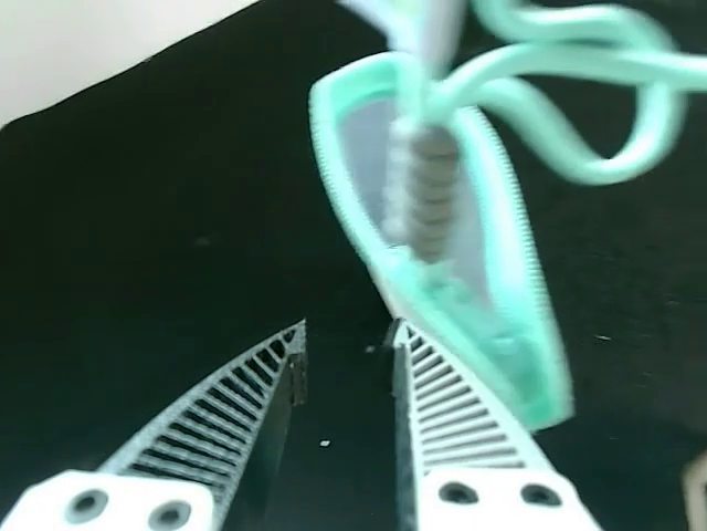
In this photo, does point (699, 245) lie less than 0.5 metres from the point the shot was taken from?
Yes
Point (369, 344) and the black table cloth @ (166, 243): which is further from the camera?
The black table cloth @ (166, 243)
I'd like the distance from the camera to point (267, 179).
About 0.404 metres
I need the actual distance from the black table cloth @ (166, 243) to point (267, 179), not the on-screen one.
About 0.094 metres
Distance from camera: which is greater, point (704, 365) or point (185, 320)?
Point (185, 320)
